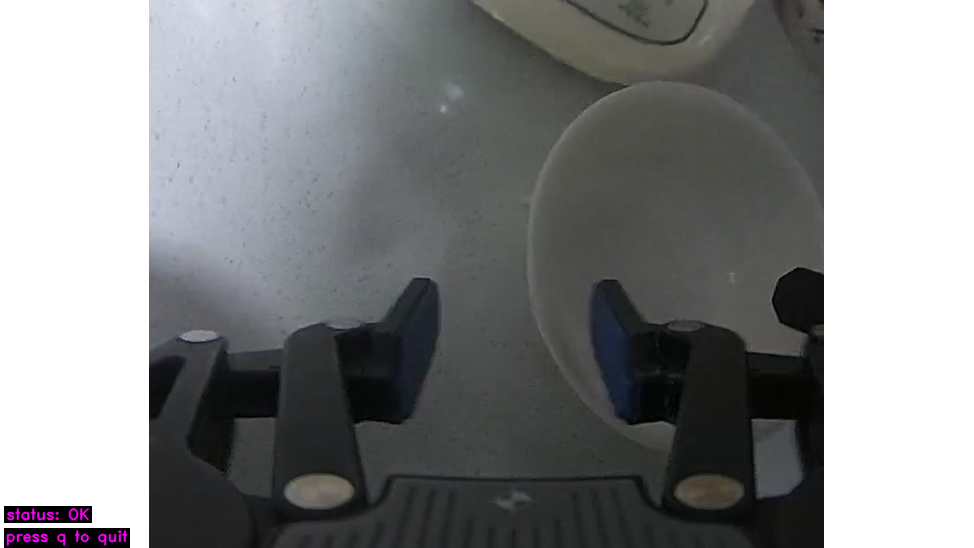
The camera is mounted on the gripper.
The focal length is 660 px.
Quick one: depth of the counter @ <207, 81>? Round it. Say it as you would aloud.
eight inches
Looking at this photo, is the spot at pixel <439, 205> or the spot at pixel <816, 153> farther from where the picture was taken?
the spot at pixel <816, 153>
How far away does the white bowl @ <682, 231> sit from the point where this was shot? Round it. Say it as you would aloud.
ten inches
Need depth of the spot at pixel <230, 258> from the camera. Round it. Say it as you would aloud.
eight inches
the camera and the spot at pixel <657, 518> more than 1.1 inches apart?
yes
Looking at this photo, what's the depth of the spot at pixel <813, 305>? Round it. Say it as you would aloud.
seven inches
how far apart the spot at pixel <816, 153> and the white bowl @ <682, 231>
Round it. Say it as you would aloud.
four inches
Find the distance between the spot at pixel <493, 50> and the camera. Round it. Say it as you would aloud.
ten inches
